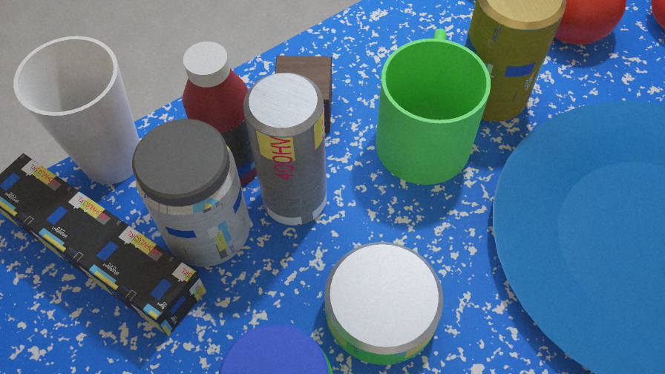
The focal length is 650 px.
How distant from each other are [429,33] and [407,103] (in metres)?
0.099

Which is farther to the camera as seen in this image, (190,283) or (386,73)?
(386,73)

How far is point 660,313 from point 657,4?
29.8 cm

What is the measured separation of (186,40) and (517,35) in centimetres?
115.7

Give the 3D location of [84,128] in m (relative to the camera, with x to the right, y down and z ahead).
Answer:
(-0.179, -0.043, 0.467)

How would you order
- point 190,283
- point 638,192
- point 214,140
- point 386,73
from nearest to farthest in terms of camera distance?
point 214,140, point 190,283, point 386,73, point 638,192

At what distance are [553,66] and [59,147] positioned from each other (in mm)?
1085

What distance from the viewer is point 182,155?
430mm

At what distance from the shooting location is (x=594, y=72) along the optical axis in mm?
606

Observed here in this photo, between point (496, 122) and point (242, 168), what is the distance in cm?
23.0

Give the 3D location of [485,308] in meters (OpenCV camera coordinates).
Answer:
(0.116, 0.092, 0.491)

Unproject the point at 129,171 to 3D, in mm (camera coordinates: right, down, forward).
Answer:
(-171, -13, 546)

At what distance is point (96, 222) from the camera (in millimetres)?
487

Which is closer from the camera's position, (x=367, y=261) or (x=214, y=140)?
(x=214, y=140)

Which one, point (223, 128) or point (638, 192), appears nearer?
point (223, 128)

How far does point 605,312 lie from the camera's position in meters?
0.483

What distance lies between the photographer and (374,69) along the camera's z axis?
610 mm

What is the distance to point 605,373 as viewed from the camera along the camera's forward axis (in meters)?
0.448

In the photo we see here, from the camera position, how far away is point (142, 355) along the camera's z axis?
0.475 m

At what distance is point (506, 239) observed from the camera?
1.647ft

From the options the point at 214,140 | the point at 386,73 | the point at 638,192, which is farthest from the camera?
the point at 638,192

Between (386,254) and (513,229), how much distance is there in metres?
0.109

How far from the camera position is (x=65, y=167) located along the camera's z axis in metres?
0.558
